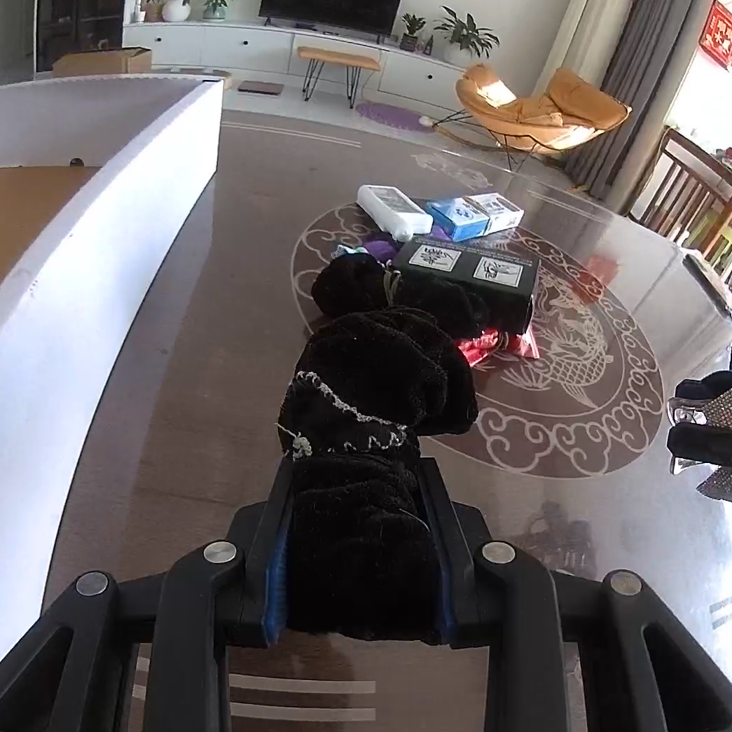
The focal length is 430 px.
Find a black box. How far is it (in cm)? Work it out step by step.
Location: (502, 278)
Opposite edges: (394, 268), (532, 297)
Size in the image = sqrt((532 - 394)^2 + (297 - 268)^2) = 141 px
True size: about 9.9 cm
Distance from the camera = focal length * true size / size in the image = 430 * 9.9 / 141 = 30.2 cm
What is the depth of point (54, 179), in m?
0.335
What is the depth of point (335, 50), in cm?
215.3
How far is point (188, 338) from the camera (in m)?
0.268
